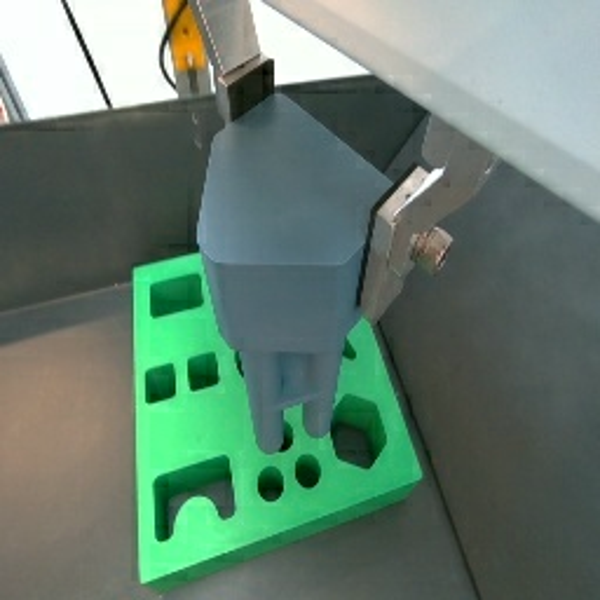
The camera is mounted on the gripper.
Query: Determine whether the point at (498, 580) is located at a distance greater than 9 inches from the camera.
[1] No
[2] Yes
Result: [2] Yes
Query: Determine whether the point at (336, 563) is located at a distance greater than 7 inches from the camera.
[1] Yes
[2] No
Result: [1] Yes
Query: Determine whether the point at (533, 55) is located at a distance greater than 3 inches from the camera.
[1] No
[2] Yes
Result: [1] No
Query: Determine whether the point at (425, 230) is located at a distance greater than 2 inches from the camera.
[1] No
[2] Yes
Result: [2] Yes
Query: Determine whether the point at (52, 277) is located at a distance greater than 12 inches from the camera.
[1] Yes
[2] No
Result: [1] Yes
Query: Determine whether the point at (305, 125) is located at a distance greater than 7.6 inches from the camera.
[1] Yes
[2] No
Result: [2] No
